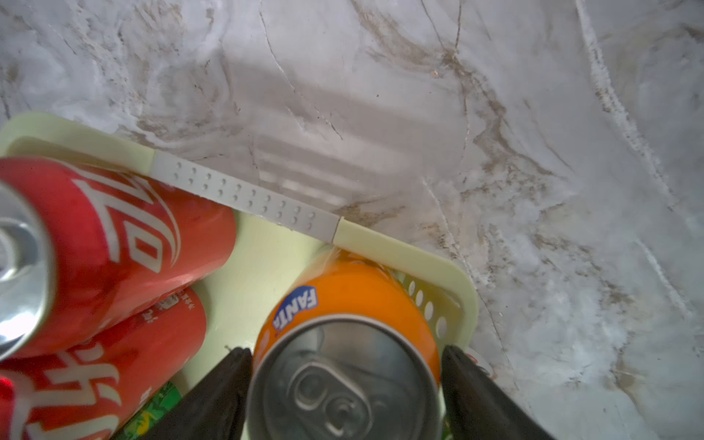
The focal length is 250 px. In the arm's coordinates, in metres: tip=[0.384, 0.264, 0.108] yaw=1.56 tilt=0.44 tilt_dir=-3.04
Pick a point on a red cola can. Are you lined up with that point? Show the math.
Red cola can: pixel (108, 237)
Going straight down, the gripper lands at: (348, 359)
Error right in the picture ≈ -0.080 m
Error up in the picture ≈ 0.045 m
Picture right, in the arm's axes = (cos(yaw), sin(yaw)) = (cos(1.56), sin(1.56)) = (0.011, 1.000)
Picture up, in the arm's axes = (-sin(yaw), cos(yaw)) = (-1.000, 0.011)
Move = error right * picture right + error up * picture up = -0.080 * (0.011, 1.000) + 0.045 * (-1.000, 0.011) = (-0.046, -0.080) m
New position = tip + move = (0.384, 0.264) + (-0.046, -0.080) = (0.338, 0.184) m
Distance to move = sqrt((-0.046)^2 + (-0.080)^2) = 0.092 m
Lined up (within 0.02 m)? 0.092 >= 0.02, so no
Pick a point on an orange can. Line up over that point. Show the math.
Orange can: pixel (345, 378)
Going straight down, the gripper lands at: (348, 359)
Error right in the picture ≈ 0.001 m
Error up in the picture ≈ 0.010 m (measured in the arm's xy plane; from this camera angle, the point appears below the landing spot)
Picture right, in the arm's axes = (cos(yaw), sin(yaw)) = (cos(1.56), sin(1.56)) = (0.011, 1.000)
Picture up, in the arm's axes = (-sin(yaw), cos(yaw)) = (-1.000, 0.011)
Move = error right * picture right + error up * picture up = 0.001 * (0.011, 1.000) + 0.010 * (-1.000, 0.011) = (-0.010, 0.001) m
New position = tip + move = (0.384, 0.264) + (-0.010, 0.001) = (0.374, 0.265) m
Distance to move = sqrt((-0.010)^2 + 0.001^2) = 0.010 m
Already lined up (within 0.02 m)? 0.010 < 0.02, so yes
